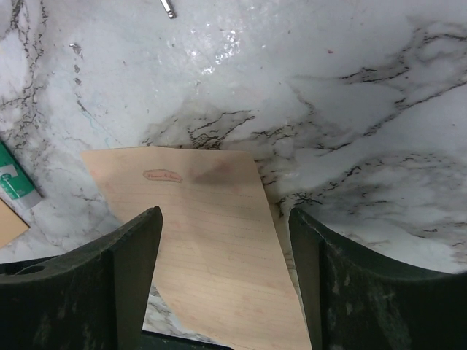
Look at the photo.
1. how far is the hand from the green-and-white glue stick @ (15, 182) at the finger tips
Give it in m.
0.206
